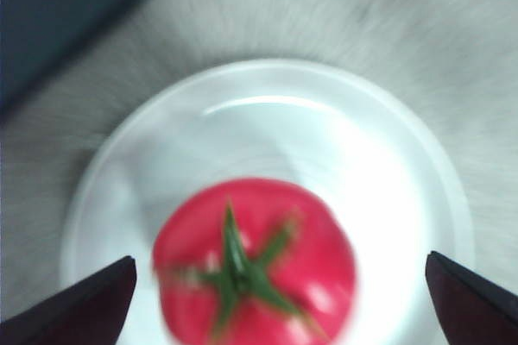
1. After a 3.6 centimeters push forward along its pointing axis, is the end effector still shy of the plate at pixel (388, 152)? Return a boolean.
true
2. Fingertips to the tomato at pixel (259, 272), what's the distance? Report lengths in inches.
roughly 0.6 inches
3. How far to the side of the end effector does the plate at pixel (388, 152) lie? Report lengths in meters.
0.052 meters right
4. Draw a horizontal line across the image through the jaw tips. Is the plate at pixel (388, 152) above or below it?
above
